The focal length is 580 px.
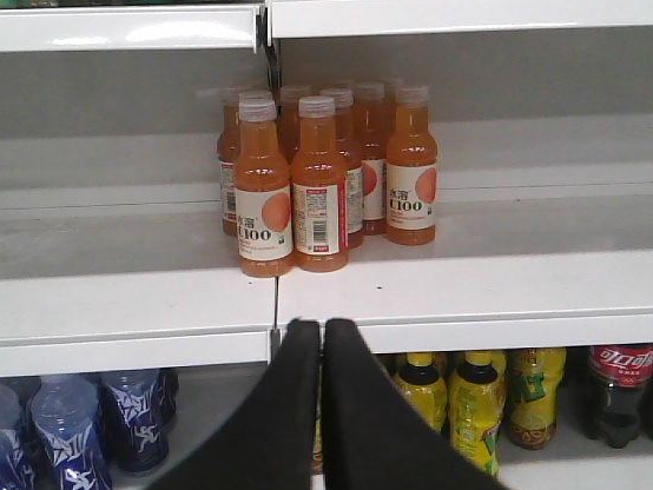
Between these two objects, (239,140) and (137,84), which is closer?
(239,140)

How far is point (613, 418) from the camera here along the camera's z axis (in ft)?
2.636

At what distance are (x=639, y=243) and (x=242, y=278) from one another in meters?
0.492

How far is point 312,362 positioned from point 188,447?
81.8 centimetres

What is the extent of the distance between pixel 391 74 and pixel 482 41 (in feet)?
0.437

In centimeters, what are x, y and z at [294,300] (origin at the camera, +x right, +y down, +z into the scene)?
(-3.5, 5.9, 61.8)

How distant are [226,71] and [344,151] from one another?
0.836ft

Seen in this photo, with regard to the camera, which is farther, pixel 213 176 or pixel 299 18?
pixel 213 176

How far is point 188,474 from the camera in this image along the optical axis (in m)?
0.067

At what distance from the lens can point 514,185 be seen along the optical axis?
889 millimetres

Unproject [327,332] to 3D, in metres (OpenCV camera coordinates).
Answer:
(0.000, 0.017, 0.111)

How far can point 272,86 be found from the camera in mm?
812

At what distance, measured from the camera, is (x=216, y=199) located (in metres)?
0.869

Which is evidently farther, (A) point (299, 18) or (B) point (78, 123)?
(B) point (78, 123)

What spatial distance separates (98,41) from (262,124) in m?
0.200

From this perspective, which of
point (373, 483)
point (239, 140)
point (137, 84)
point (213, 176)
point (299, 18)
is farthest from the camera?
point (213, 176)

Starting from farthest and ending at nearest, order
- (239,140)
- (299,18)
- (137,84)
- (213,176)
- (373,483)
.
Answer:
(213,176)
(137,84)
(239,140)
(299,18)
(373,483)

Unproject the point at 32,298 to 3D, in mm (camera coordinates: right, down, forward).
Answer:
(-318, 58, 635)

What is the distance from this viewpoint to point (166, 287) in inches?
25.69

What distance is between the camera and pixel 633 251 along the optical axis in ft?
2.337

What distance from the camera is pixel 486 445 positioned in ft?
2.336

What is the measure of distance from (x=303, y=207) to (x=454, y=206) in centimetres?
31.3

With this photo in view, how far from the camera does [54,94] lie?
0.801 meters
